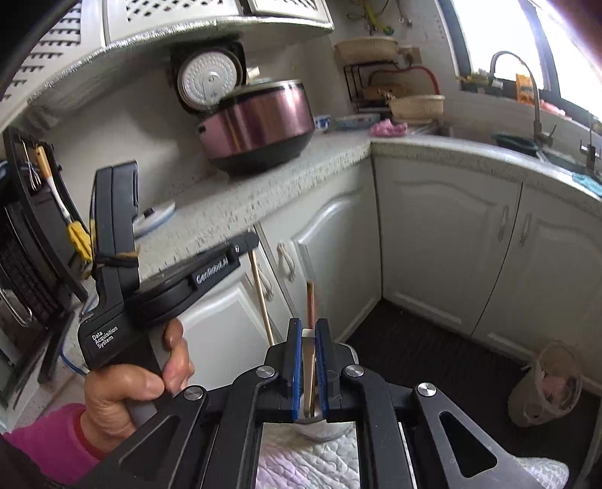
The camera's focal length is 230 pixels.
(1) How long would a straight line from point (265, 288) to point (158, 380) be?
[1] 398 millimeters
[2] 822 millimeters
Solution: 1
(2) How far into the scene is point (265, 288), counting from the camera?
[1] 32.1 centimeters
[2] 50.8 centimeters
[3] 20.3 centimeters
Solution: 2
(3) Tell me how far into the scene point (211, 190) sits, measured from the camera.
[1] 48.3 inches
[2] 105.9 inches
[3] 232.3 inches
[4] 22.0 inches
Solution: 4
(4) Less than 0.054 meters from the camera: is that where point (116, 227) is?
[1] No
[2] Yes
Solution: 1
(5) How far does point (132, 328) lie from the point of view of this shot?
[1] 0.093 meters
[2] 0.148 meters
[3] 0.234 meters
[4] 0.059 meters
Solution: 1
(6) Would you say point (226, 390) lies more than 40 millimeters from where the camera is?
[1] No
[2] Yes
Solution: 2
